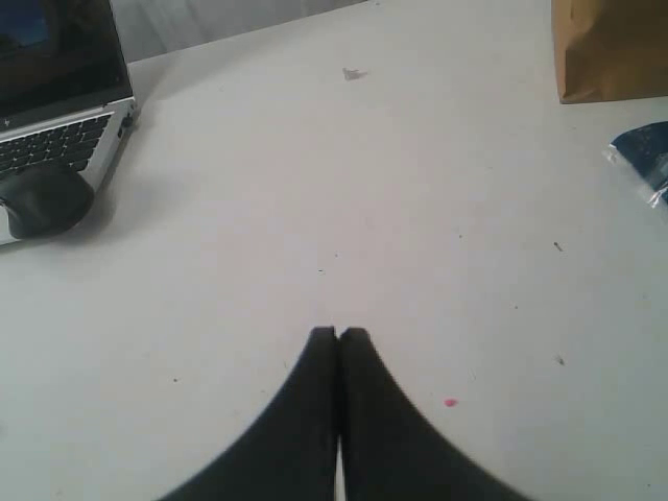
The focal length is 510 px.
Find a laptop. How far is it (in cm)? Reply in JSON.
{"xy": [68, 104], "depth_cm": 44.2}
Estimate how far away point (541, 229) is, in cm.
26.4
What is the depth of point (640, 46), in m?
0.305
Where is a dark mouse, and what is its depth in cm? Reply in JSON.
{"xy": [45, 200], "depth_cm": 31.6}
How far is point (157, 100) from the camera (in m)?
0.504
